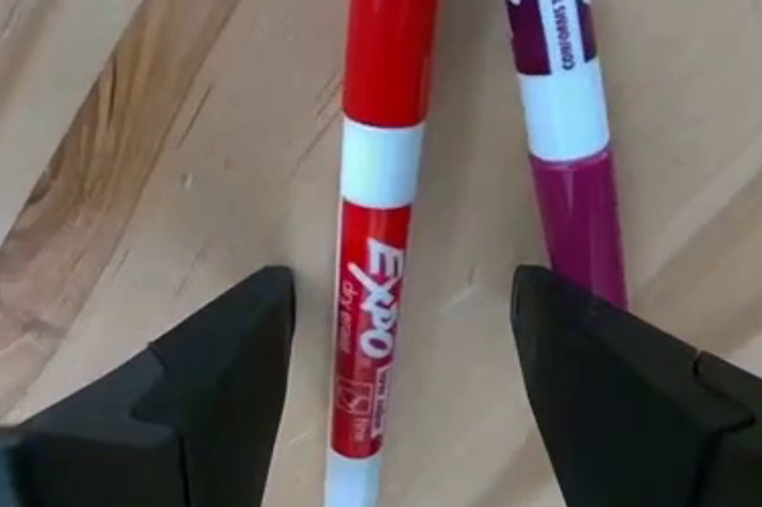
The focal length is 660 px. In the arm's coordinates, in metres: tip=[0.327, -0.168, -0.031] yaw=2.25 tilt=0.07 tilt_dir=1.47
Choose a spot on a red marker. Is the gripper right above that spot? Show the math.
Red marker: at (390, 147)
Going straight down, the gripper lands at: (410, 295)
Offset right in the image: about -0.005 m
Offset up in the image: about 0.031 m
Image right, in the arm's axes = (cos(yaw), sin(yaw)) = (cos(2.25), sin(2.25)) = (-0.628, 0.778)
Image up, in the arm's axes = (-sin(yaw), cos(yaw)) = (-0.778, -0.628)
Move = offset right * image right + offset up * image up = -0.005 * (-0.628, 0.778) + 0.031 * (-0.778, -0.628) = (-0.021, -0.023) m
Target = tip + move = (0.327, -0.168) + (-0.021, -0.023) = (0.306, -0.191) m
Length of the move = sqrt((-0.021)^2 + (-0.023)^2) = 0.031 m
Lined up (within 0.02 m)? 0.031 >= 0.02, so no
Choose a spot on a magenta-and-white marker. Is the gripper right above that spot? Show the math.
Magenta-and-white marker: at (587, 261)
Going straight down, the gripper lands at: (410, 295)
Offset right in the image: about 0.026 m
Offset up in the image: about 0.011 m
Image right, in the arm's axes = (cos(yaw), sin(yaw)) = (cos(2.25), sin(2.25)) = (-0.628, 0.778)
Image up, in the arm's axes = (-sin(yaw), cos(yaw)) = (-0.778, -0.628)
Move = offset right * image right + offset up * image up = 0.026 * (-0.628, 0.778) + 0.011 * (-0.778, -0.628) = (-0.025, 0.013) m
Target = tip + move = (0.327, -0.168) + (-0.025, 0.013) = (0.302, -0.155) m
Length of the move = sqrt((-0.025)^2 + 0.013^2) = 0.028 m
Lined up (within 0.02 m)? 0.028 >= 0.02, so no
